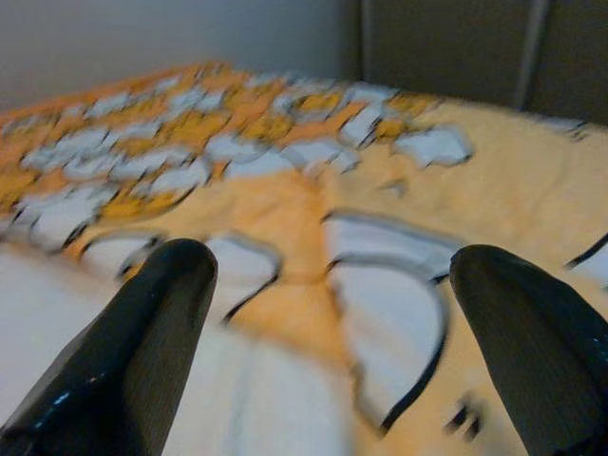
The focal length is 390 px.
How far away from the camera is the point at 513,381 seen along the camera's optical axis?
0.257 feet

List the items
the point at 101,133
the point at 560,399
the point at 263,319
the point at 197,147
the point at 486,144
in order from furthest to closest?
the point at 101,133, the point at 197,147, the point at 486,144, the point at 263,319, the point at 560,399

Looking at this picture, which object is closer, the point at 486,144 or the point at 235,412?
the point at 235,412

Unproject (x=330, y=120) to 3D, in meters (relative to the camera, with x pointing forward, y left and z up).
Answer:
(0.667, -0.043, 0.187)

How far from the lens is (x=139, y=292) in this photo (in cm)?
7.3

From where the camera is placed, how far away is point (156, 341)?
0.069 meters

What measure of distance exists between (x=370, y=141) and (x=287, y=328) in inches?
13.82

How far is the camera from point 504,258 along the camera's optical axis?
0.288 ft

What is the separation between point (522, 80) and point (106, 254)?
4.026 feet

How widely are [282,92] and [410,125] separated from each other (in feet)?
1.112

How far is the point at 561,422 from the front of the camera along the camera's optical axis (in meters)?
0.065

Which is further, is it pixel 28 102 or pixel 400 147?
pixel 28 102

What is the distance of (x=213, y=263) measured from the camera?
10.4cm

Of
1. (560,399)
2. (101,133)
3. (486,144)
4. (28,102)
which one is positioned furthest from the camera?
(28,102)

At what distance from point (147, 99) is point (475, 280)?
38.63 inches

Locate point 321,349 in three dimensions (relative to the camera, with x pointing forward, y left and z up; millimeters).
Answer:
(296, -13, -91)

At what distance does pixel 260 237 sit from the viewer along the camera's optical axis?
393mm

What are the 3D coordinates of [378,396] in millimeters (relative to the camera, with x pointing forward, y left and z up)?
(233, -44, -101)

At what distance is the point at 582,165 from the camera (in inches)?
18.41

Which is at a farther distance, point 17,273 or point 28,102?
point 28,102

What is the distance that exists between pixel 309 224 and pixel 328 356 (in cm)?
14.8

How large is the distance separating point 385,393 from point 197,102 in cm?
78.8

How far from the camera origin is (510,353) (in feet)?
0.260
